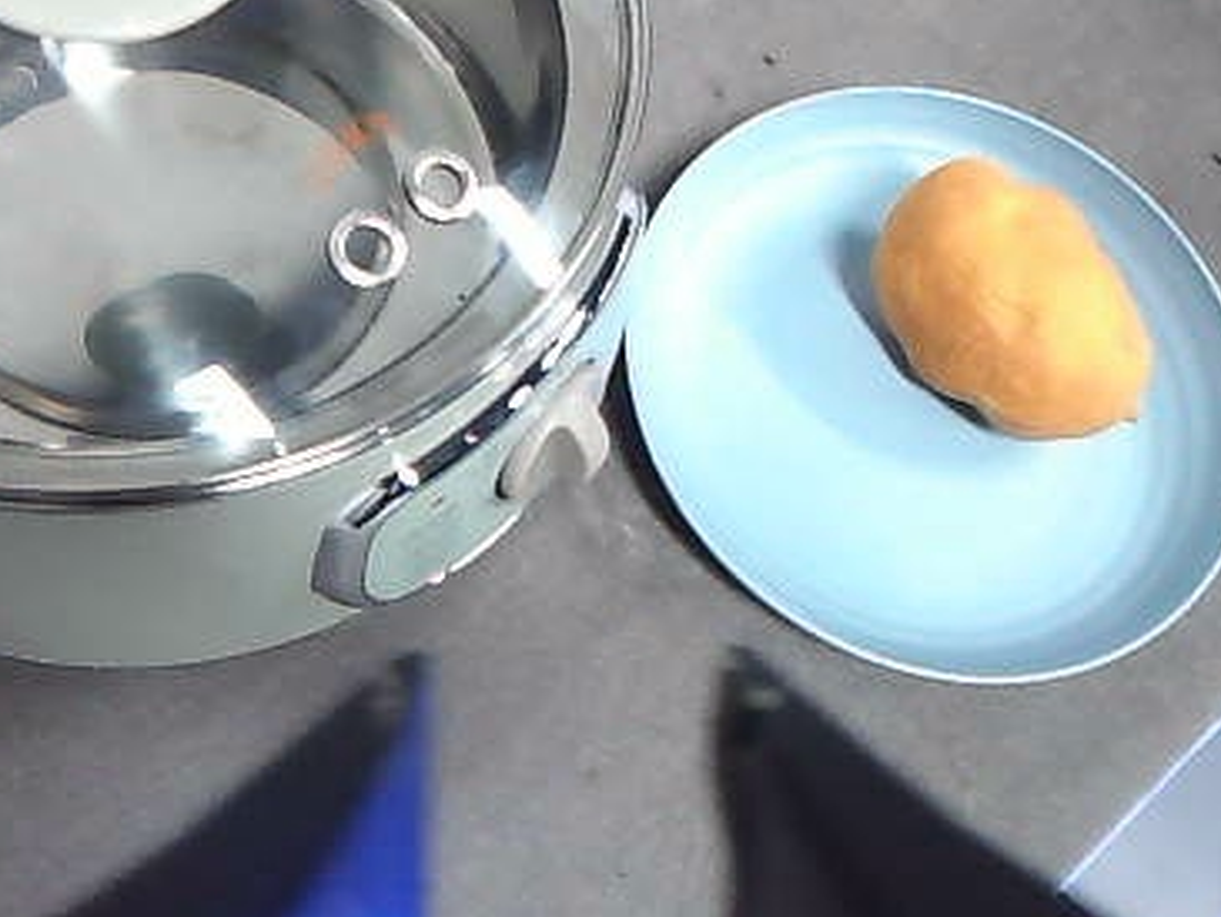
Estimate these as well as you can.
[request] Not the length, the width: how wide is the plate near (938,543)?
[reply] About 20.0 cm, judging by the image.
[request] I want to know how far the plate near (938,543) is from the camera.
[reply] 45.9 cm from the camera.
